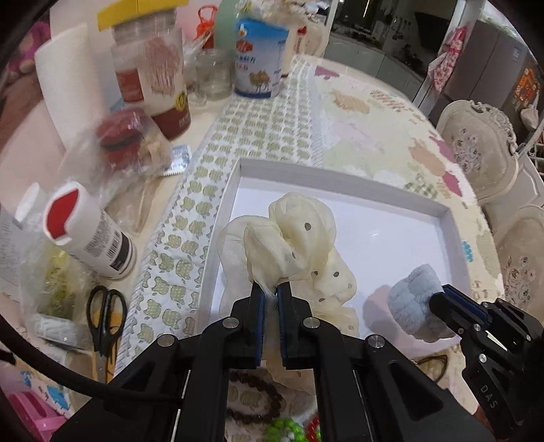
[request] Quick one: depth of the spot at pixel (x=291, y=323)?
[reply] About 7.8 cm from the camera.
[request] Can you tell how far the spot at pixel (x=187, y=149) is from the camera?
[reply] About 27.9 cm from the camera.
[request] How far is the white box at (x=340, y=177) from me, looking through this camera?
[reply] It's 24.4 cm away.
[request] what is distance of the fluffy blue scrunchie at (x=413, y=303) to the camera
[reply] Roughly 12.9 cm.
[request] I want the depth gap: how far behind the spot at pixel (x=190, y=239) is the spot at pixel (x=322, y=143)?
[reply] Just about 10.3 cm.
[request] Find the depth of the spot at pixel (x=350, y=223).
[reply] Estimated at 24.3 cm.
